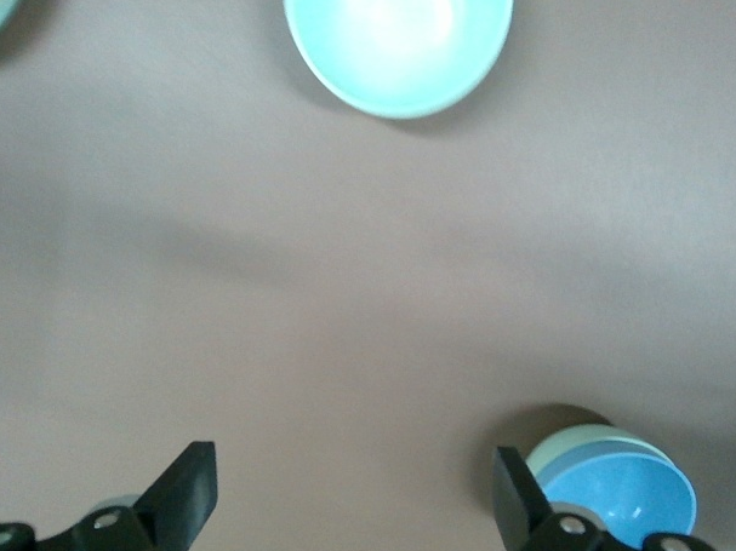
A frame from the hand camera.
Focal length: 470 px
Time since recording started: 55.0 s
Align with the green bowl near (569, 445): left or right?

Right.

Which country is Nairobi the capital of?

Nairobi is the capital of Kenya.

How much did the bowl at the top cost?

Can't tell from the photo.

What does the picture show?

An open black gripper is over a plain greyish surface with a few bowls on it, including a blue one nested in a pale green one at the lower right.

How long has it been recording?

It has been recording for 55.0 seconds.

distance gripper fingertips→the blue bowl near (622, 503)? Use centimeters.

35.3 centimeters.

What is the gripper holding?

It doesn't seem to be holding anything; its jaws are wide open, with the right one overlapping the nested bowls in view.

